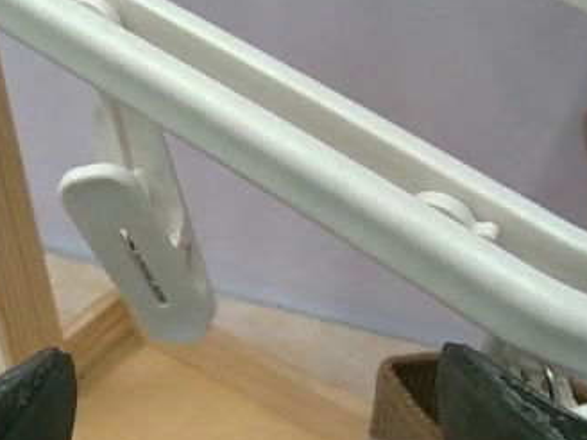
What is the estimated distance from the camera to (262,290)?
0.751 meters

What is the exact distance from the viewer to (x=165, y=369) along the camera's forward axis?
66.6 centimetres

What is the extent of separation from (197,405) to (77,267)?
0.810 feet

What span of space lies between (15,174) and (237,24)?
208 mm

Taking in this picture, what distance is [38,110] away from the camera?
75.5 centimetres

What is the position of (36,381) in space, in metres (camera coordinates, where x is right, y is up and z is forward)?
(-0.041, -0.026, 0.120)

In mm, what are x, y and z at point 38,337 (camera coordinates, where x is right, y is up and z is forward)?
(-194, -89, 581)

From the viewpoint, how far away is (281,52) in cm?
60.6

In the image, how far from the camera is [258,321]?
0.724m

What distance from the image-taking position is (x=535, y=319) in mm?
119

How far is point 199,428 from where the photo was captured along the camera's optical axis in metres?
0.614

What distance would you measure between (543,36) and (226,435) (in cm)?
37.4

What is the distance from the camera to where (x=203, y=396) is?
0.639m

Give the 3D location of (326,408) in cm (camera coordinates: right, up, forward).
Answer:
(2.4, -14.3, 58.1)

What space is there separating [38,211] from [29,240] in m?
0.310

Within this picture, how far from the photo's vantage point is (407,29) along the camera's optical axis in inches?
21.83
